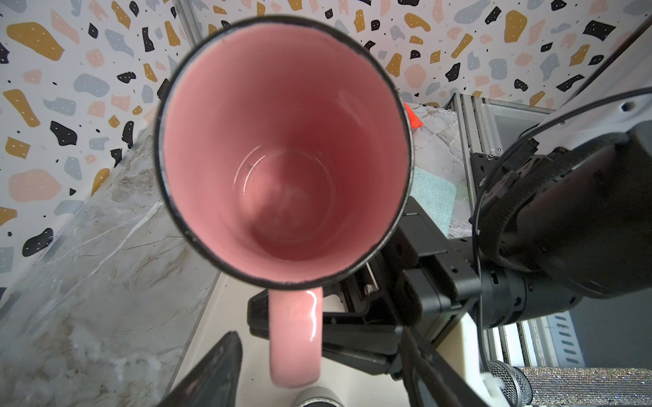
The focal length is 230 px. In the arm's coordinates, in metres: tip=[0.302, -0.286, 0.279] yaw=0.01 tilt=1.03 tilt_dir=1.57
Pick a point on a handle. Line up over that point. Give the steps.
Handle: at (295, 307)
Where the gripper would land: (320, 346)
Gap right in the picture ≈ -0.010 m
Gap up in the picture ≈ 0.010 m
Picture right, in the arm's axes = (cos(yaw), sin(yaw)) = (cos(0.01), sin(0.01)) = (1.000, 0.010)
Picture up, in the arm's axes = (-sin(yaw), cos(yaw)) = (-0.010, 1.000)
Move = gap right × picture right + gap up × picture up = -0.010 × (1.000, 0.010) + 0.010 × (-0.010, 1.000) = (-0.010, 0.010) m
Goal = tip + move = (0.302, -0.286) + (-0.010, 0.010) = (0.292, -0.276) m
Distance to move = √((-0.010)² + 0.010²) = 0.014 m
Lined up before the move (within 0.02 m)? 0.014 < 0.02, so yes
